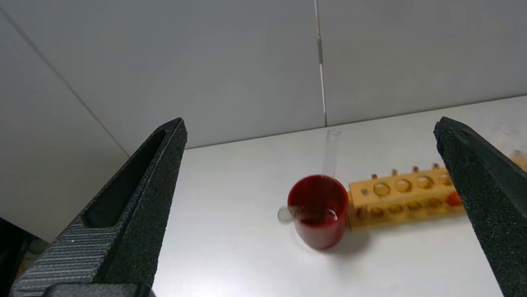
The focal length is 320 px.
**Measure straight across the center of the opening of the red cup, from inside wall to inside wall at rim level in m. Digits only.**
0.073

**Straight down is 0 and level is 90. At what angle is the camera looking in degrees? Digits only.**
40

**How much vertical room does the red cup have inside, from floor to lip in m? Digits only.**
0.079

